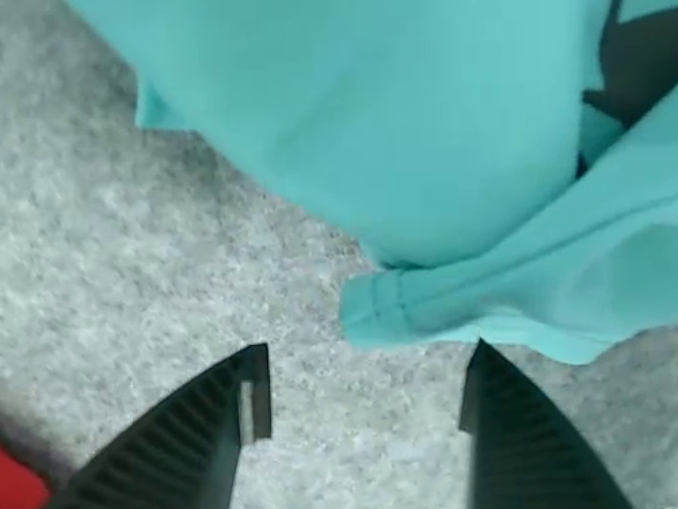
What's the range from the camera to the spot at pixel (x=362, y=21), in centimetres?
approx. 9.2 centimetres
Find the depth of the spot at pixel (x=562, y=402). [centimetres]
approx. 19.6 centimetres
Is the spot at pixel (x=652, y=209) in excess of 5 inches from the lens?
no
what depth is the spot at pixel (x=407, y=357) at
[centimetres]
approx. 18.0 centimetres
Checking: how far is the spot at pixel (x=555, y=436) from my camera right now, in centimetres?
approx. 10.1 centimetres
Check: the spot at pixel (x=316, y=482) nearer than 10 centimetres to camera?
no
